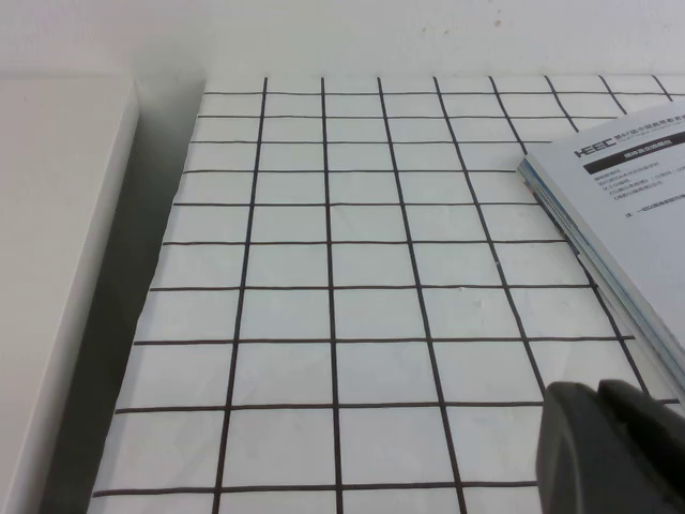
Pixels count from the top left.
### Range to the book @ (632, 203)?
That's 0.412 m.

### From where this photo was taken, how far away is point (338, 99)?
I'd estimate 0.548 m.

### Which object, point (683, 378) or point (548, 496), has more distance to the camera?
point (683, 378)

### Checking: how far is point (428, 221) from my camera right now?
I'd say 0.420 m.

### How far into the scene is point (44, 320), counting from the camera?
Point (44, 320) sits about 0.340 m away.

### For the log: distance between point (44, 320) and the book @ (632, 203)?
roughly 0.353 m

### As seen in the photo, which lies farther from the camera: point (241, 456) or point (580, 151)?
Point (580, 151) is further away.

